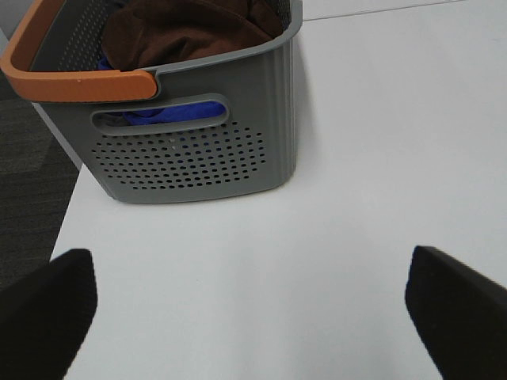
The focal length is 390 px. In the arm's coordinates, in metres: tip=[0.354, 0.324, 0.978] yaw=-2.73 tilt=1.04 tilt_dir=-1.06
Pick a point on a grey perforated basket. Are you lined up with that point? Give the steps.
Grey perforated basket: at (199, 158)
Going straight down, the gripper lands: below the picture
Gap right in the picture ≈ -0.078 m
Gap up in the picture ≈ 0.207 m
Picture right, in the arm's axes = (cos(yaw), sin(yaw)) = (cos(-2.73), sin(-2.73)) = (-0.916, -0.400)
Picture up, in the arm's axes = (-sin(yaw), cos(yaw)) = (0.400, -0.916)
Move = gap right × picture right + gap up × picture up = -0.078 × (-0.916, -0.400) + 0.207 × (0.400, -0.916) = (0.154, -0.158) m
Goal = tip + move = (0.354, 0.324) + (0.154, -0.158) = (0.508, 0.166) m
Length of the move = √(0.154² + (-0.158)²) = 0.221 m
Lined up (within 0.02 m)? 0.221 ≥ 0.02, so no
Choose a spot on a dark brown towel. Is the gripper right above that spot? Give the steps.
Dark brown towel: at (186, 28)
Going straight down, the gripper lands: below the picture
Gap right in the picture ≈ -0.102 m
Gap up in the picture ≈ 0.395 m
Picture right, in the arm's axes = (cos(yaw), sin(yaw)) = (cos(-2.73), sin(-2.73)) = (-0.916, -0.400)
Picture up, in the arm's axes = (-sin(yaw), cos(yaw)) = (0.400, -0.916)
Move = gap right × picture right + gap up × picture up = -0.102 × (-0.916, -0.400) + 0.395 × (0.400, -0.916) = (0.251, -0.321) m
Goal = tip + move = (0.354, 0.324) + (0.251, -0.321) = (0.605, 0.003) m
Length of the move = √(0.251² + (-0.321)²) = 0.407 m
Lined up (within 0.02 m)? 0.407 ≥ 0.02, so no
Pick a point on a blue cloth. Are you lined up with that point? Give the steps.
Blue cloth: at (170, 115)
Going straight down, the gripper lands: below the picture
Gap right in the picture ≈ -0.090 m
Gap up in the picture ≈ 0.211 m
Picture right, in the arm's axes = (cos(yaw), sin(yaw)) = (cos(-2.73), sin(-2.73)) = (-0.916, -0.400)
Picture up, in the arm's axes = (-sin(yaw), cos(yaw)) = (0.400, -0.916)
Move = gap right × picture right + gap up × picture up = -0.090 × (-0.916, -0.400) + 0.211 × (0.400, -0.916) = (0.167, -0.157) m
Goal = tip + move = (0.354, 0.324) + (0.167, -0.157) = (0.521, 0.167) m
Length of the move = √(0.167² + (-0.157)²) = 0.229 m
Lined up (within 0.02 m)? 0.229 ≥ 0.02, so no
